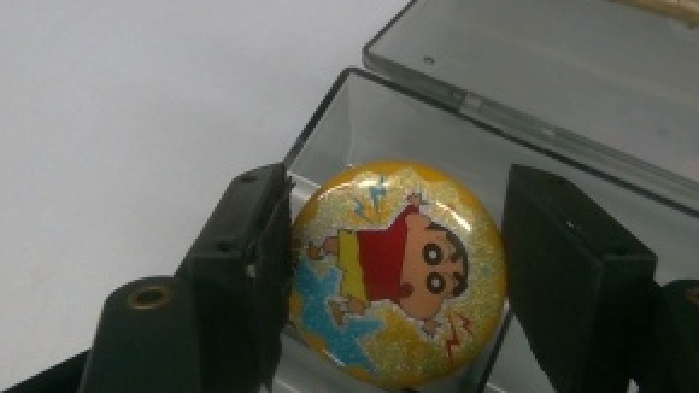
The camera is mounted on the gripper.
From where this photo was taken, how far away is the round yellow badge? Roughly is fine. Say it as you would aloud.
nine centimetres

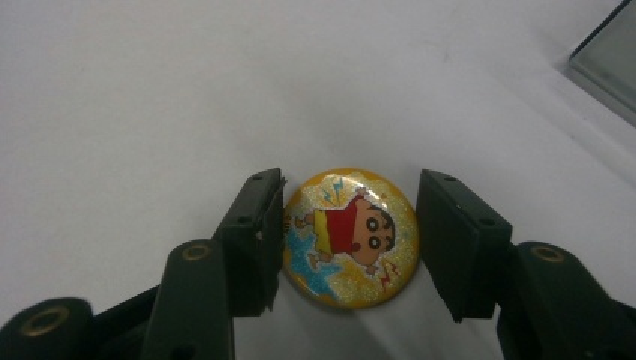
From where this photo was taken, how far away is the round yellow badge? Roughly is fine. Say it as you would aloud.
nine centimetres

